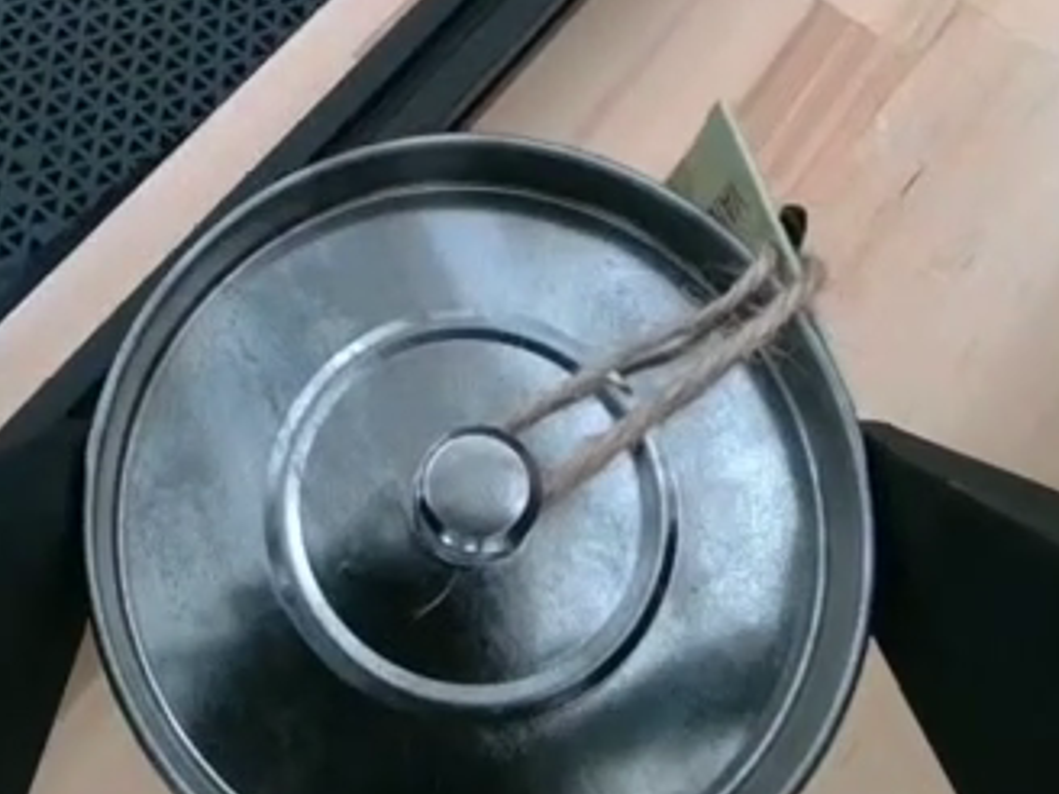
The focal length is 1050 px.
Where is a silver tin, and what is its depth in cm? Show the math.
Position in the image: (456, 672)
Edges: (88, 505), (866, 497)
Size in pixels = √((866 − 88)² + (505 − 497)²) = 778 px
Physical size ≈ 7.4 cm
Depth = focal length × physical size ÷ size in pixels = 1050 × 7.4 ÷ 778 = 10.0 cm
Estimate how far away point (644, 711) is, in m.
0.10
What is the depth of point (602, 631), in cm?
9.6
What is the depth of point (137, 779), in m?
0.17
